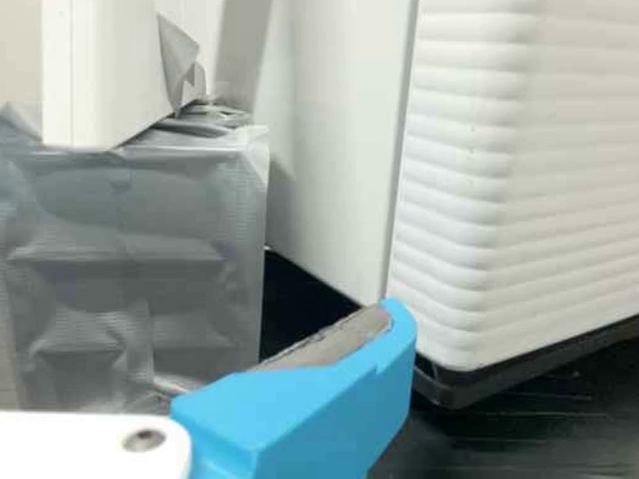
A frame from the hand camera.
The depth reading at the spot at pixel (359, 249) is 22 centimetres.
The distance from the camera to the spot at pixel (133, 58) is 18 centimetres.
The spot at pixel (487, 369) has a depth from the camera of 20 centimetres.
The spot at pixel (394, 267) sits 20 centimetres from the camera.
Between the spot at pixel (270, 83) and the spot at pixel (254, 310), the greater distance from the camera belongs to the spot at pixel (270, 83).
